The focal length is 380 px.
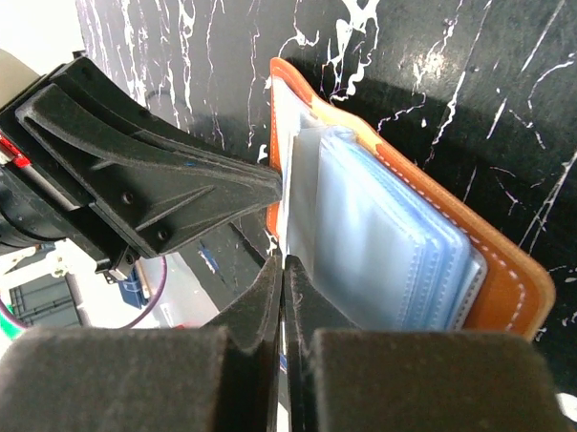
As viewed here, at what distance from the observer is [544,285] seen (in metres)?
0.096

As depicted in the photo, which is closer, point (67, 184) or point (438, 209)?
point (438, 209)

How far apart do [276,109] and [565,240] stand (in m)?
0.127

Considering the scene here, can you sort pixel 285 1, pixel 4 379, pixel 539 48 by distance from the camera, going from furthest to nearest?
pixel 285 1 > pixel 539 48 > pixel 4 379

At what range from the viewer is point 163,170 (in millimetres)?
181

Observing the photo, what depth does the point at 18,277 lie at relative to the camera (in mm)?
1272

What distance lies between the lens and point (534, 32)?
9.4 centimetres

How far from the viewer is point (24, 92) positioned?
176mm

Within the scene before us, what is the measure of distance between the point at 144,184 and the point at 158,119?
3.7 centimetres

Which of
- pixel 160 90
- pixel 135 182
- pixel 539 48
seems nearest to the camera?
pixel 539 48

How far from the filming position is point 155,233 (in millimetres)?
207

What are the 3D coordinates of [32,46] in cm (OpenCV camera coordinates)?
(-39.3, -26.0, 56.6)

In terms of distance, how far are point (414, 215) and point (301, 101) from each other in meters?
0.080

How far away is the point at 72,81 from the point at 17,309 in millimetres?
2907

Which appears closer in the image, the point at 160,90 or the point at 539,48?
the point at 539,48

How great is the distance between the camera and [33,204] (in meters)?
0.174

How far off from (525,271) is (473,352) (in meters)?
0.078

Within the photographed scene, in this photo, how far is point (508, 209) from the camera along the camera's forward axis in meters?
0.113

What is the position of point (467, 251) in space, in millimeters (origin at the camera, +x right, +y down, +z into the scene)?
(47, 9, 97)

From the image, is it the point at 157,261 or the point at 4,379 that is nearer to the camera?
the point at 4,379

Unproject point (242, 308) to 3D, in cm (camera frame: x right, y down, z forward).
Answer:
(-1.1, 2.2, 9.1)

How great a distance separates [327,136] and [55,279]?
9.872 ft

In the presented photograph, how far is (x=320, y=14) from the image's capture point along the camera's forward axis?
0.152 metres
